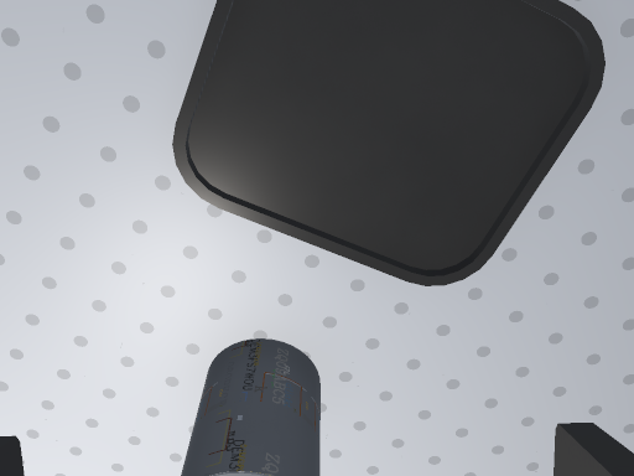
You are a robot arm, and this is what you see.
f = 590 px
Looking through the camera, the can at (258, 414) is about 0.312 metres away.
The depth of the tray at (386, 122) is 0.304 metres.
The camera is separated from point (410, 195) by 0.323 metres.
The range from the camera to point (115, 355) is 0.381 metres.
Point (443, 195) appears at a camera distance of 0.322 metres.
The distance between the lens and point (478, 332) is 0.369 metres.
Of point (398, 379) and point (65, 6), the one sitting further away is point (398, 379).
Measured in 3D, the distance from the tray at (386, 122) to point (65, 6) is 0.165 metres.
